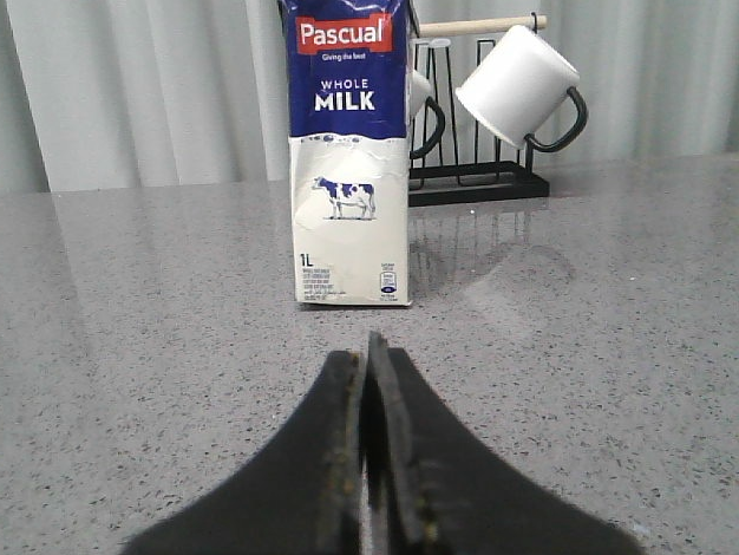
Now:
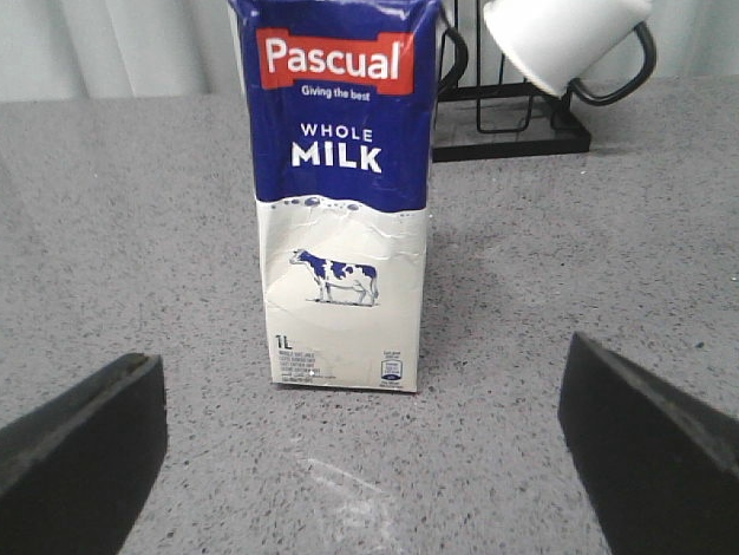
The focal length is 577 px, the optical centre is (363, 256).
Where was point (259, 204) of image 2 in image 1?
[291, 141]
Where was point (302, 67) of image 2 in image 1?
[323, 42]
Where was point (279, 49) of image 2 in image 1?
[308, 30]
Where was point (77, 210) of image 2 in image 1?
[137, 239]
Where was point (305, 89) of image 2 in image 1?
[324, 56]
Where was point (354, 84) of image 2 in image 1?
[355, 48]
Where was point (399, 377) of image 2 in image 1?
[394, 289]
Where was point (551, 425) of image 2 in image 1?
[513, 318]
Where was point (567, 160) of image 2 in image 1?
[532, 201]
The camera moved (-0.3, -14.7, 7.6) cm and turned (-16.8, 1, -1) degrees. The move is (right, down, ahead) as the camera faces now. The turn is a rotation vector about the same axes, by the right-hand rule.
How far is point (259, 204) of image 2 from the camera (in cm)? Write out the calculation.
In image 1: (291, 141)
Lens distortion: small
With the camera's turn undone = (291, 141) rotated by (16.8, -1, 1) degrees = (276, -54)
Disparity in y = -54 - 204 = -258 px
Pixels from centre = -54 - 256 = -310 px
Depth = (focal length * move down - pixels from centre * move ahead) / disparity = (577 * (-14.7) - (-310) * 7.6) / (-258) = (-8481.9 - (-2356)) / (-258) = -6125.9 / (-258) = 23.7 cm
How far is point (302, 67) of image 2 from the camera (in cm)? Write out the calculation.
In image 1: (323, 42)
Lens distortion: small
With the camera's turn undone = (323, 42) rotated by (16.8, -1, 1) degrees = (311, -183)
Disparity in y = -183 - 67 = -250 px
Pixels from centre = -183 - 256 = -439 px
Depth = (focal length * move down - pixels from centre * move ahead) / disparity = (577 * (-14.7) - (-439) * 7.6) / (-250) = (-8481.9 - (-3336.4)) / (-250) = -5145.5 / (-250) = 20.6 cm
